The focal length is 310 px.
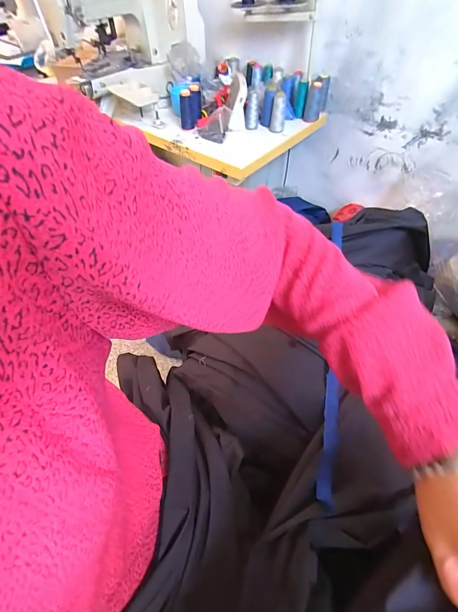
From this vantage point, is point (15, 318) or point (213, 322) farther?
point (213, 322)

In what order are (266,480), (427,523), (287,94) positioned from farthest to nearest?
(287,94) → (266,480) → (427,523)

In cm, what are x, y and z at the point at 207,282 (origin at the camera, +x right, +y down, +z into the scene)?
(-1.5, -1.6, 21.8)

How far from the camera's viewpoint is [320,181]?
54.63 inches

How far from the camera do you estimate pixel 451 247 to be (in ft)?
3.635

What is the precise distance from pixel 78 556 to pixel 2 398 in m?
0.112

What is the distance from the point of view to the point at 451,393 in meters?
0.216

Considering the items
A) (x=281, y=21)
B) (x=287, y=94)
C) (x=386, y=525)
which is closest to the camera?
(x=386, y=525)

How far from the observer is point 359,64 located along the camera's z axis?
3.528ft

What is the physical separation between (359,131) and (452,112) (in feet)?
0.938

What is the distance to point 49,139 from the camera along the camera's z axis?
0.108m

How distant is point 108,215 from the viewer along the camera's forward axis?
0.138 meters

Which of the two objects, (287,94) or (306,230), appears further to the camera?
(287,94)

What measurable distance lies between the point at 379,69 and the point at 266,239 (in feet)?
3.744

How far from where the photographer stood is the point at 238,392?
1.704 feet

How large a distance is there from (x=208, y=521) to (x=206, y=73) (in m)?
1.400

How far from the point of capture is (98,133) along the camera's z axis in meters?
0.139

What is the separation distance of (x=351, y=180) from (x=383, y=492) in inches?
47.60

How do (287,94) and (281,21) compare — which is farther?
(287,94)

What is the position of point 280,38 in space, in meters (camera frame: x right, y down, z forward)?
(0.179, -0.921, 1.098)

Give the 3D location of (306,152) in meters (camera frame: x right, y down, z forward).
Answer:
(0.329, -0.647, 1.328)

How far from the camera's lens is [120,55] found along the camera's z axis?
1156 millimetres

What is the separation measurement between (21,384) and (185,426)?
14.68 inches
